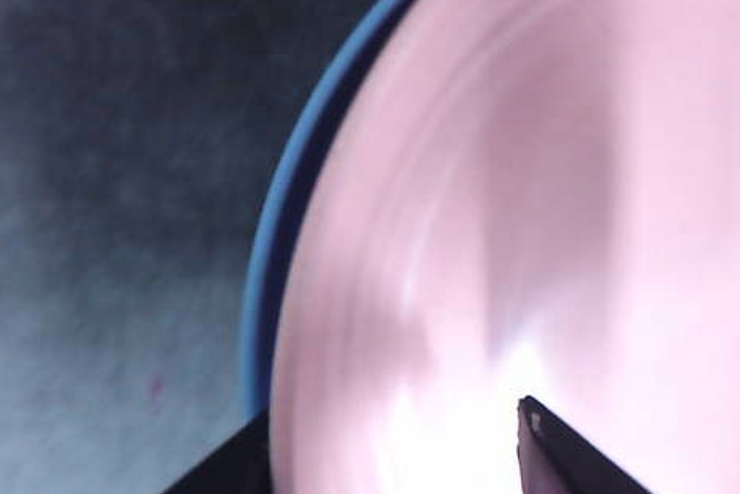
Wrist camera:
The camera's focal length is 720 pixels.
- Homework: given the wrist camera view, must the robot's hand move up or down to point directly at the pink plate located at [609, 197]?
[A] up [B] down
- [A]
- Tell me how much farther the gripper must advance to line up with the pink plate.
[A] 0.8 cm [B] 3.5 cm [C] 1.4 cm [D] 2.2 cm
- [B]
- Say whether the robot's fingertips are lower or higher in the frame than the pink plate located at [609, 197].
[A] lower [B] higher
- [A]
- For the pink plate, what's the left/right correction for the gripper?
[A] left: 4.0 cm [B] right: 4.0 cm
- [B]
